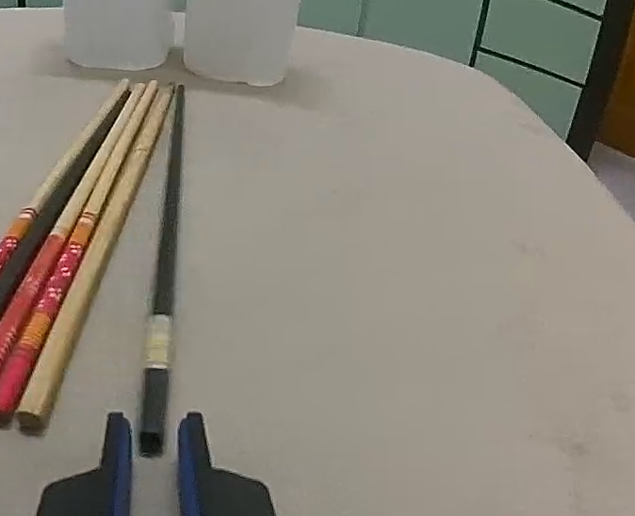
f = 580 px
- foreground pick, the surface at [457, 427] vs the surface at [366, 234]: The surface at [457, 427].
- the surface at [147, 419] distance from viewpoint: 0.128 metres.
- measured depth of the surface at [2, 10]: 0.429 metres.
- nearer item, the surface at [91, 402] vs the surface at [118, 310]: The surface at [91, 402].
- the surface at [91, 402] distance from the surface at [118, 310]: 0.035 metres.
